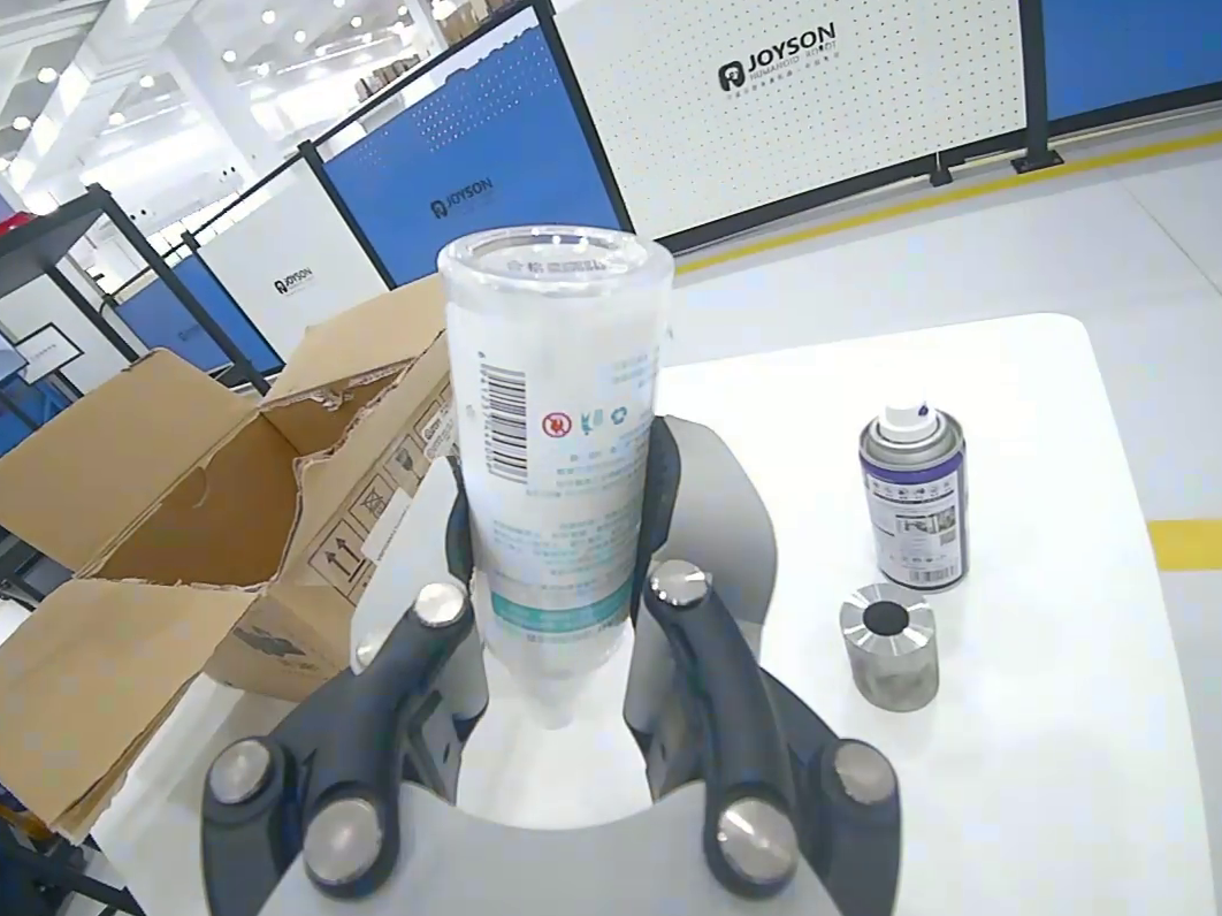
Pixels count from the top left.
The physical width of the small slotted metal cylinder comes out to 4 centimeters.
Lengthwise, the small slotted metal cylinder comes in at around 6 centimeters.
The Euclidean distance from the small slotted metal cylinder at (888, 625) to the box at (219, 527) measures 58 centimeters.
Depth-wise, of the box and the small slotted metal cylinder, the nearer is the small slotted metal cylinder.
